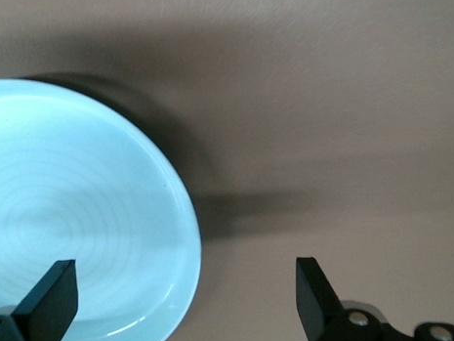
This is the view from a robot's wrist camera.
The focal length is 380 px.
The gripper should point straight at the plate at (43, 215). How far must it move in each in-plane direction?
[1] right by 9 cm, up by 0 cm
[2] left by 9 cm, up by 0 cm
2
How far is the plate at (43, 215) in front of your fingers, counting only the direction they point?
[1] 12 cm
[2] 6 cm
2
